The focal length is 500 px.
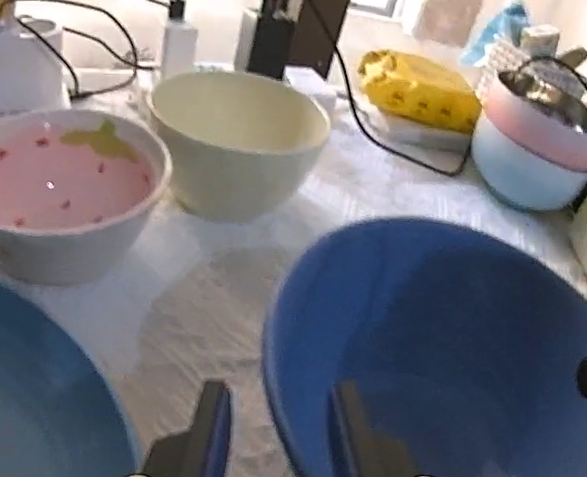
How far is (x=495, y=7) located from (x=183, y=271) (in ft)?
7.87

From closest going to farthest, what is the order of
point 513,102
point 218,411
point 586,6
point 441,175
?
point 218,411 → point 513,102 → point 441,175 → point 586,6

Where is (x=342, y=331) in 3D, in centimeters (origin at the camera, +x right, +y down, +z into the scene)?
(2.1, 3.9, 20.8)

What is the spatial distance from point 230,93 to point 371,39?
71.89 inches

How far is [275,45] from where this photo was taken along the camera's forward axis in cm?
41.6

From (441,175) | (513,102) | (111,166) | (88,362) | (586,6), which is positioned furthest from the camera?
(586,6)

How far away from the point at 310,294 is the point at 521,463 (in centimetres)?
13.4

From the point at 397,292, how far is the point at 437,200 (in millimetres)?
209

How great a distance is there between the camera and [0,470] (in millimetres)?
152

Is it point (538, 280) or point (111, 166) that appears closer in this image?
point (538, 280)

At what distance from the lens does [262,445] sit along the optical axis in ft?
0.67

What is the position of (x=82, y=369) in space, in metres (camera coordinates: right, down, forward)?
(-0.083, 0.051, 0.177)

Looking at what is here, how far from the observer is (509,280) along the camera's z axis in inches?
8.70

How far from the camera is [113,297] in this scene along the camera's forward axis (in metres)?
0.25

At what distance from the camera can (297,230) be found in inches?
12.99

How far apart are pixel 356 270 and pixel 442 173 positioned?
275 mm

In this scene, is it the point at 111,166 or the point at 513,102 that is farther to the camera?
the point at 513,102

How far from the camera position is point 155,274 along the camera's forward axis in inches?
10.56

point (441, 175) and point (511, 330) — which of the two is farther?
point (441, 175)

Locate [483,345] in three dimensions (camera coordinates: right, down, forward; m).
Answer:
(0.094, 0.051, 0.227)

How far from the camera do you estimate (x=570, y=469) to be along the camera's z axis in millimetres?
172

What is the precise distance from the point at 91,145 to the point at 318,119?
149mm

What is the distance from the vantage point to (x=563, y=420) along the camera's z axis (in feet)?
0.63
